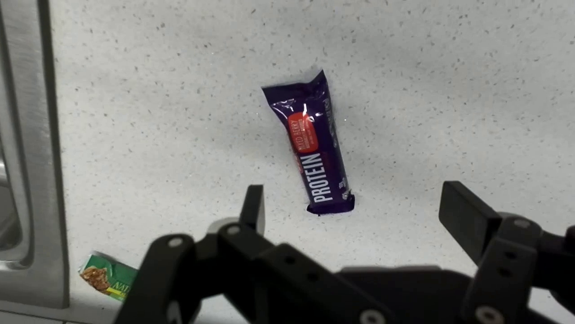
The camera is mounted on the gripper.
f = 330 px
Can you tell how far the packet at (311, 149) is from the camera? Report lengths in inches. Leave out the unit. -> 10.7
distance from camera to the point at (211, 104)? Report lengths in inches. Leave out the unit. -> 10.5
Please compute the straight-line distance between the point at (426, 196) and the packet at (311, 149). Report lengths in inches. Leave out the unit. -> 5.4
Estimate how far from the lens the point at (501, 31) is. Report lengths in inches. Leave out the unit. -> 9.1
